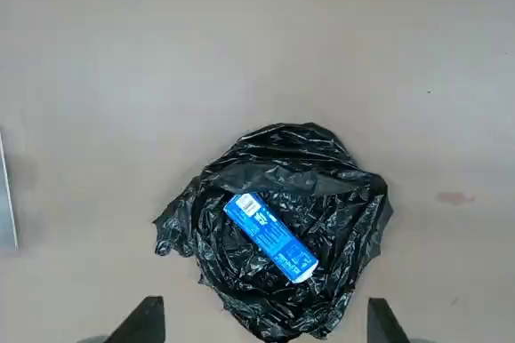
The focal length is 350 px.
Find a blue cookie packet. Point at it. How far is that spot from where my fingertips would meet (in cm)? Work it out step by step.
Where the fingertips would meet: at (268, 303), depth ≈ 15.6 cm
Blue cookie packet: at (272, 238), depth ≈ 57.2 cm
Forward = object depth - fingertip depth = 57.2 - 15.6 = 41.6 cm
Right of the fingertips ≈ -1.4 cm
Down from the fingertips ≈ 2.7 cm
Straight-line distance = √(forward² + right² + down²) = √(41.6² + (-1.4)² + 2.7²) = 41.7 cm
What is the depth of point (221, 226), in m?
0.616
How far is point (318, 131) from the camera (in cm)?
57.5
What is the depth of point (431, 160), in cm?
61.1
